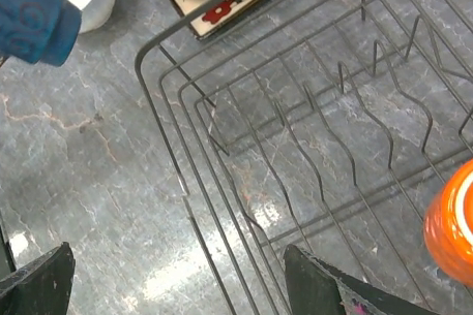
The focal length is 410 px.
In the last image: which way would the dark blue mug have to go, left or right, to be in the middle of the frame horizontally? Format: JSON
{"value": "right"}
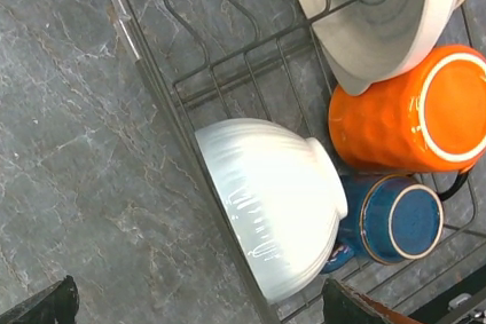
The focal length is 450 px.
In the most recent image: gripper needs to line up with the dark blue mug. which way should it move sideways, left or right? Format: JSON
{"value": "right"}
